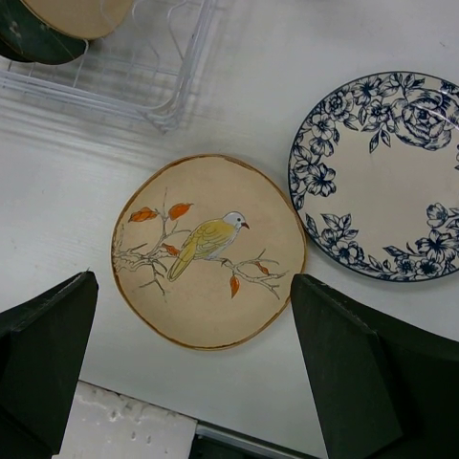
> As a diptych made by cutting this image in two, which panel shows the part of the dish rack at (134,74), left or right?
left
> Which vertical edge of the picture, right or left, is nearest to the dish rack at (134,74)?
left
